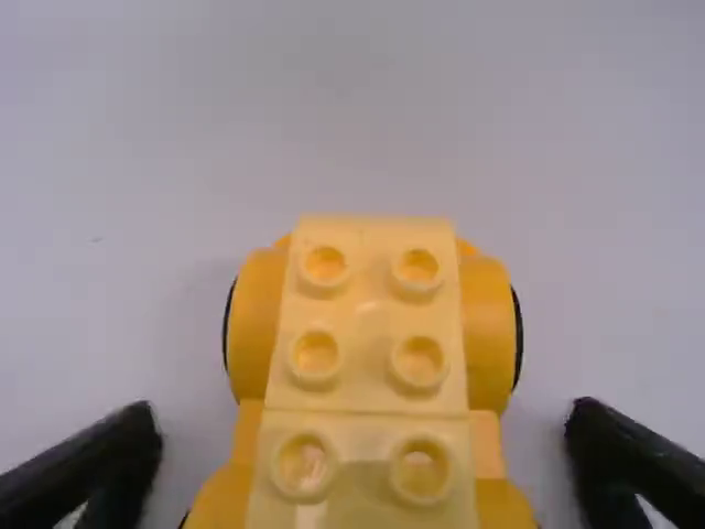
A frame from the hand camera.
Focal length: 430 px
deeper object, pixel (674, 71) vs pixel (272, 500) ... pixel (674, 71)
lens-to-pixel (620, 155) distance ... 15.1 cm
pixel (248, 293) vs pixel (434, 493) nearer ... pixel (434, 493)
